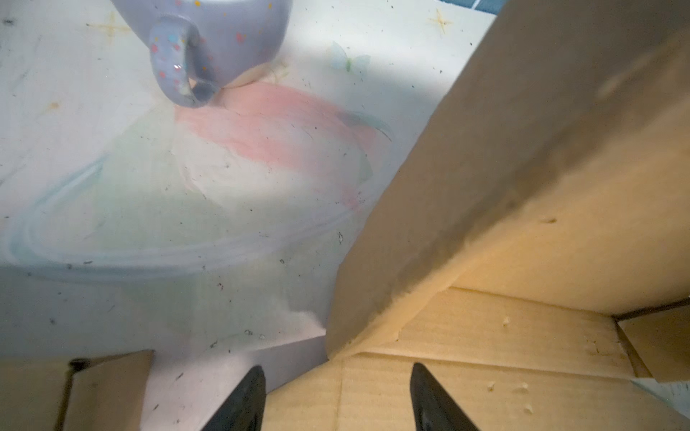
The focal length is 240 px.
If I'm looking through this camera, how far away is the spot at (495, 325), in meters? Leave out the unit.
0.192
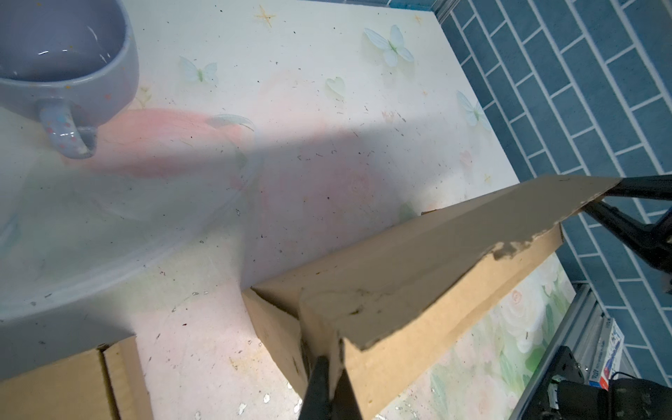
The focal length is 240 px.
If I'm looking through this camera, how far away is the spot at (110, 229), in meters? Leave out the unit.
0.216
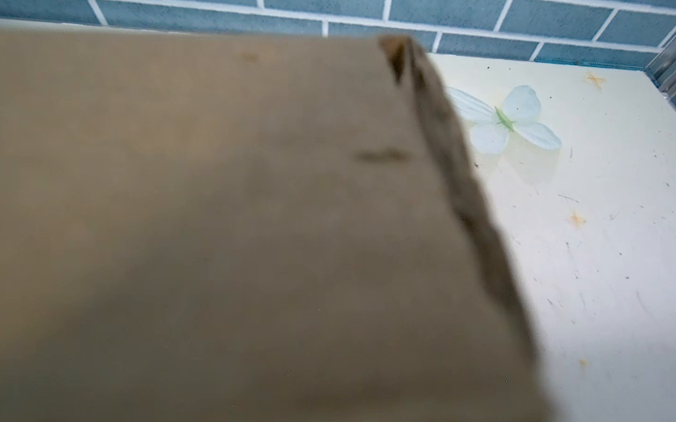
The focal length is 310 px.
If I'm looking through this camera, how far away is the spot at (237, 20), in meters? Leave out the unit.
0.335
